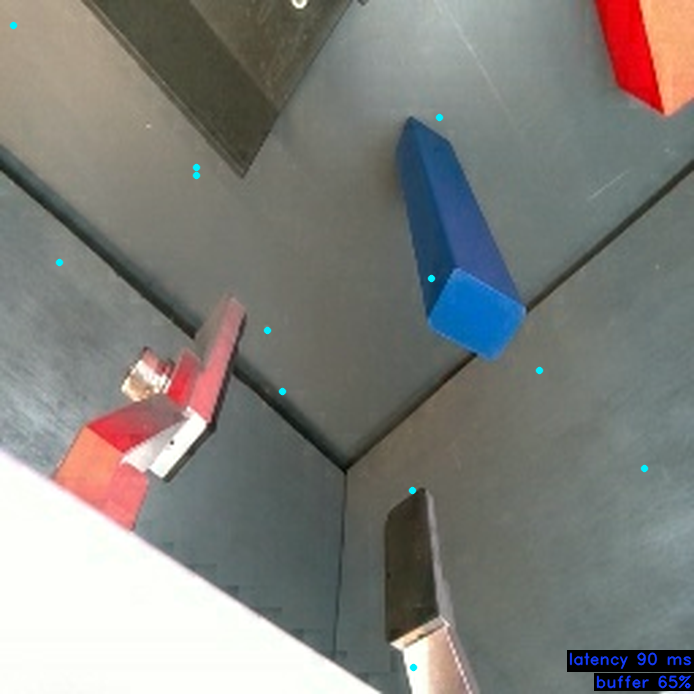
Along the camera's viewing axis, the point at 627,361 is 29.3 cm out.
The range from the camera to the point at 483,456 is 34.1 cm.
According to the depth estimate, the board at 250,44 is 24.5 cm from the camera.
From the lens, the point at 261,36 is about 24.3 cm away.
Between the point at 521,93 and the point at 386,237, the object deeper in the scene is the point at 386,237.
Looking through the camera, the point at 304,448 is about 38.9 cm away.
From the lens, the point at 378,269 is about 32.1 cm away.
